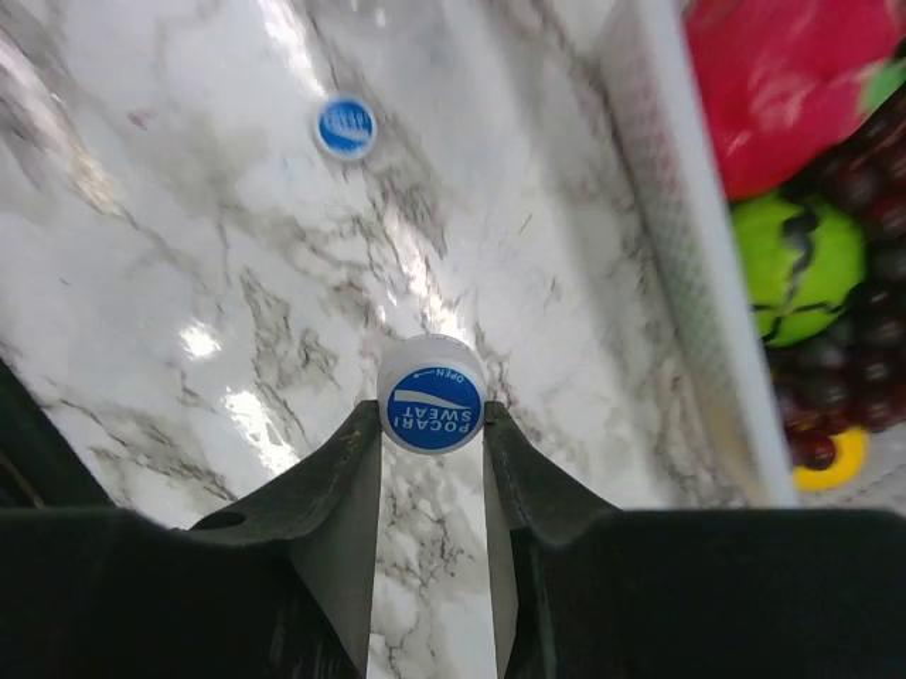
Would a camera move just long enough to touch the white bottle cap near (432, 396) be too short to touch the loose blue cap near (346, 125)? Yes.
Raising the minimum range of a depth filter until one of the white bottle cap near (432, 396) or the loose blue cap near (346, 125) is dropped, which goes first? The white bottle cap.
